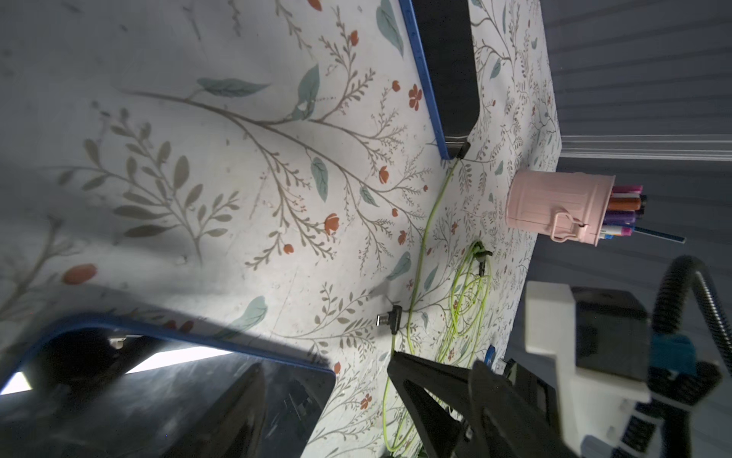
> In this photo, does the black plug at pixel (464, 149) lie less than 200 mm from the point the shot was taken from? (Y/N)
N.
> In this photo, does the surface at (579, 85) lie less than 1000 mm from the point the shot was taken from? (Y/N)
Y.
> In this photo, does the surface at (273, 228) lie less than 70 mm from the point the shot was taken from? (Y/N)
N.
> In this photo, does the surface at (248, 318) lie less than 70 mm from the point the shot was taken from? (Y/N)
N.
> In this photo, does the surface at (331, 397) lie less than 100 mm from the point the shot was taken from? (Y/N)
N.
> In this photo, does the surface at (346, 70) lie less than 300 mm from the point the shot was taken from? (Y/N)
Y.
